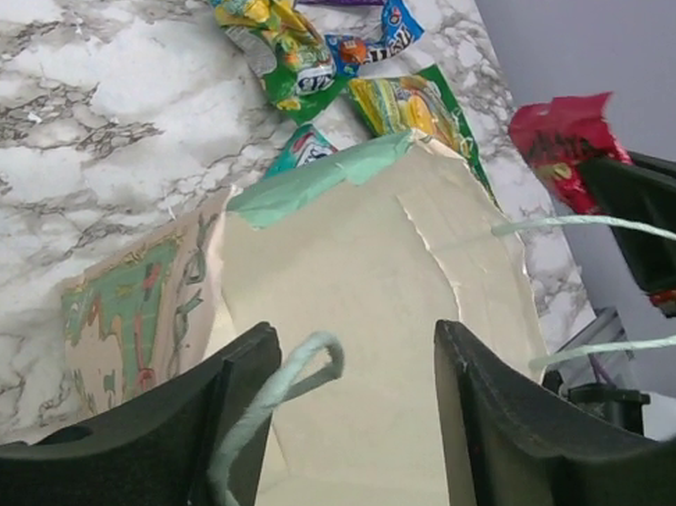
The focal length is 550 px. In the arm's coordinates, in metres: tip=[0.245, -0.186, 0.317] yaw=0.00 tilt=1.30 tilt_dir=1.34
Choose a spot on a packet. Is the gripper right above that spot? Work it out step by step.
Packet: at (291, 61)
Where the gripper would land: (87, 406)
Offset right in the image: about 0.102 m
Offset up in the image: about 0.294 m
Image right, in the arm's axes = (cos(yaw), sin(yaw)) = (cos(0.00), sin(0.00)) = (1.000, 0.000)
Image up, in the arm's axes = (-sin(yaw), cos(yaw)) = (0.000, 1.000)
Move = offset right * image right + offset up * image up = 0.102 * (1.000, 0.000) + 0.294 * (0.000, 1.000) = (0.102, 0.294) m
New position = tip + move = (0.245, -0.186) + (0.102, 0.294) = (0.347, 0.108) m
Distance to move = sqrt(0.102^2 + 0.294^2) = 0.311 m
Lined up (within 0.02 m)? 0.311 >= 0.02, so no
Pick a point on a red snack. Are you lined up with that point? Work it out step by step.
Red snack: at (564, 132)
Where the gripper would land: (87, 406)
Offset right in the image: about 0.152 m
Offset up in the image: about 0.133 m
Image right, in the arm's axes = (cos(yaw), sin(yaw)) = (cos(0.00), sin(0.00)) = (1.000, 0.000)
Image up, in the arm's axes = (-sin(yaw), cos(yaw)) = (0.000, 1.000)
Move = offset right * image right + offset up * image up = 0.152 * (1.000, 0.000) + 0.133 * (0.000, 1.000) = (0.152, 0.133) m
New position = tip + move = (0.245, -0.186) + (0.152, 0.133) = (0.397, -0.053) m
Distance to move = sqrt(0.152^2 + 0.133^2) = 0.202 m
Lined up (within 0.02 m)? 0.202 >= 0.02, so no
